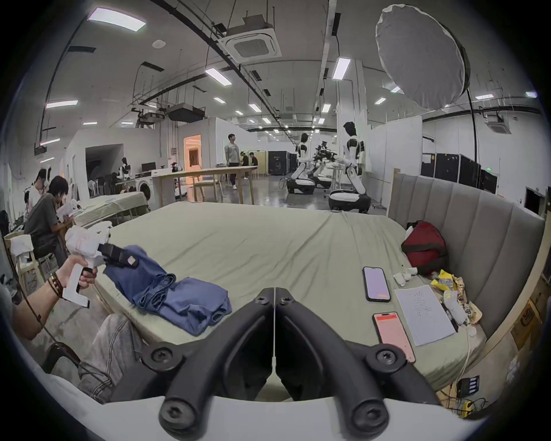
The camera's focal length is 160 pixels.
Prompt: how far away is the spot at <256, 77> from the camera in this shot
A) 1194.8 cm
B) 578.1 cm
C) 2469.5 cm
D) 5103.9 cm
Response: B

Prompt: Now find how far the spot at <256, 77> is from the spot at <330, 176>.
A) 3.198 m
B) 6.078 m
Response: B

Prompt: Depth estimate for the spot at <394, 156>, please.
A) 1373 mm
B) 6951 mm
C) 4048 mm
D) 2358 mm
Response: D

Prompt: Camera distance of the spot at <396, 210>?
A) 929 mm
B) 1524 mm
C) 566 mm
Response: A

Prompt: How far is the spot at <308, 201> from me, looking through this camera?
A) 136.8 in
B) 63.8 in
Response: A

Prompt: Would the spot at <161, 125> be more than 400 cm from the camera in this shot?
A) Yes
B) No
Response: A

